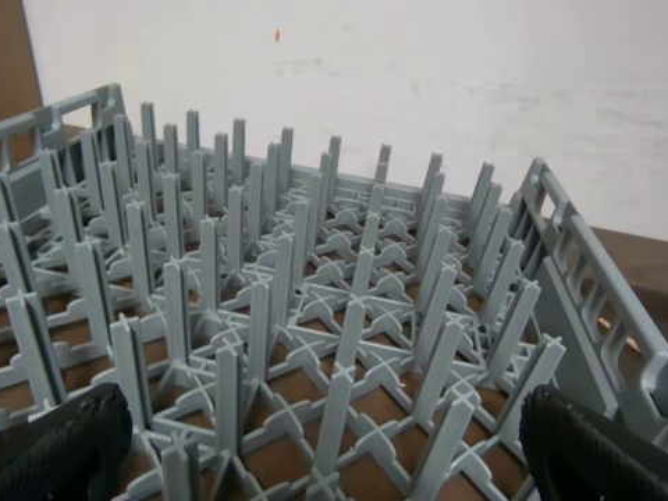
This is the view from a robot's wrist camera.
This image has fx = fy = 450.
<question>distance from camera to the spot at pixel (642, 405)?</question>
<answer>Estimated at 23.1 cm.</answer>
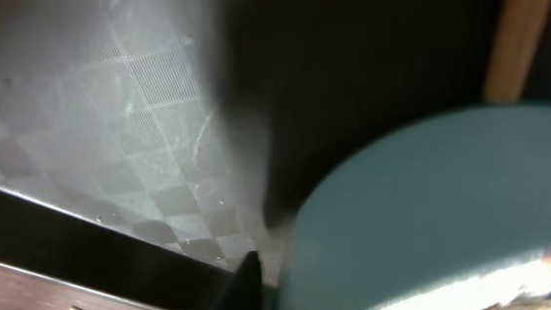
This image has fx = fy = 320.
<question>distance from camera to the spot at pixel (279, 103)?</question>
<answer>Estimated at 7.7 cm.</answer>
